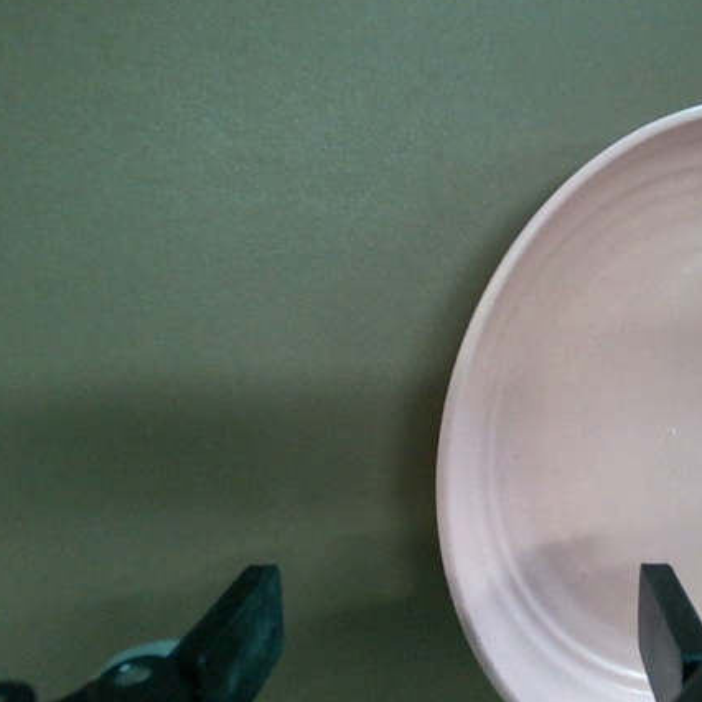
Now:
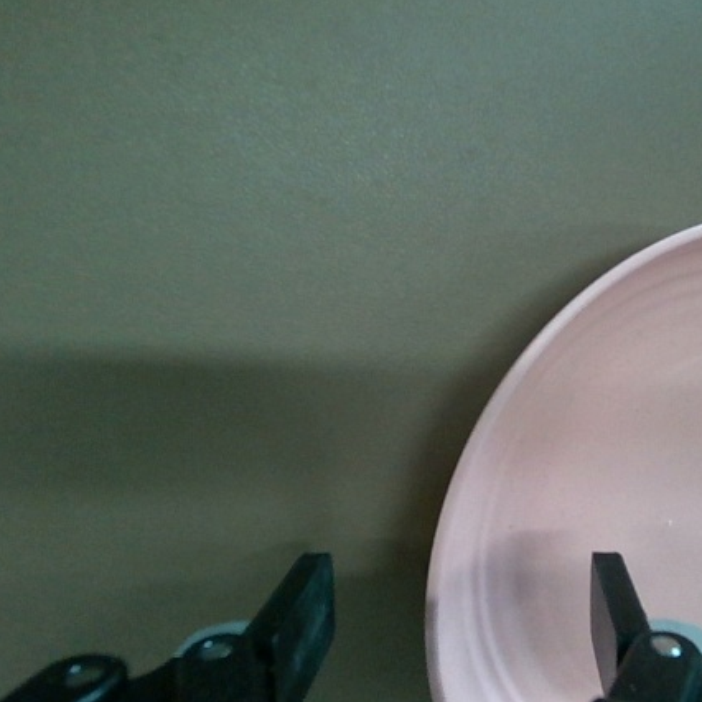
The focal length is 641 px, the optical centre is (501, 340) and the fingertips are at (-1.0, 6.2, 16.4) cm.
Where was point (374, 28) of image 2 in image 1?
out of view
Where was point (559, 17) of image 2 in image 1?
out of view
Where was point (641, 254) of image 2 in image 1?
[590, 165]
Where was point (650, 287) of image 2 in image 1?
[609, 201]
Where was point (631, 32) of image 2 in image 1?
out of view
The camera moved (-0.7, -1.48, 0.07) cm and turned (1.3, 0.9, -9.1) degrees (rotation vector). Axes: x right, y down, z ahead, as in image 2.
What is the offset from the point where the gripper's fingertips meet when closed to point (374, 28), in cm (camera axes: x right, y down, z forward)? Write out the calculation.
Same point in image 1: out of view, so can't triangulate
Depth by eye ≈ 15.4 cm
Right of the camera = (x - centre x) × depth / focal length = (374 - 501) × 15.4 / 641 = -3.1 cm
Down from the camera = (y - centre y) × depth / focal length = (28 - 340) × 15.4 / 641 = -7.5 cm
Offset = (right, down, depth) - fingertips = (-3.1, -7.5, 15.4) - (-1.0, 6.2, 16.4) = (-2.1, -13.7, -1.0) cm
Would closing now pinch that exact spot? no
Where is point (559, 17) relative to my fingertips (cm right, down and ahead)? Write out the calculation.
Same point in image 1: out of view, so can't triangulate
Depth by eye ≈ 16.8 cm
Right of the camera = (x - centre x) × depth / focal length = (559 - 501) × 16.8 / 641 = 1.5 cm
Down from the camera = (y - centre y) × depth / focal length = (17 - 340) × 16.8 / 641 = -8.5 cm
Offset = (right, down, depth) - fingertips = (1.5, -8.5, 16.8) - (-1.0, 6.2, 16.4) = (2.5, -14.7, 0.4) cm
Would closing now pinch that exact spot? no
